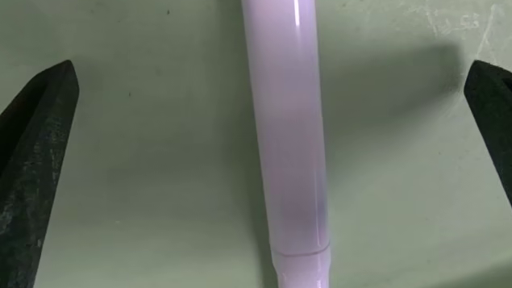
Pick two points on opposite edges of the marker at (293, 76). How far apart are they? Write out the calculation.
True size ≈ 1.5 cm
Edge pixels: (251, 80), (319, 75)
Size in the image = √((319 − 251)² + (80 − 75)²) = 68 px
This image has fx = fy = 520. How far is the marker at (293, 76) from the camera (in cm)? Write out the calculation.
Distance = focal length × true size ÷ size in the image = 520 × 1.5 ÷ 68 = 11.5 cm
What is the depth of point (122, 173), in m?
0.137
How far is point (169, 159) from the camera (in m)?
0.135
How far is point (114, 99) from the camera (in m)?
0.129
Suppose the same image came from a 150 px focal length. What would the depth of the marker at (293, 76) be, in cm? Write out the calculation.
Distance = focal length × true size ÷ size in the image = 150 × 1.5 ÷ 68 = 3.3 cm
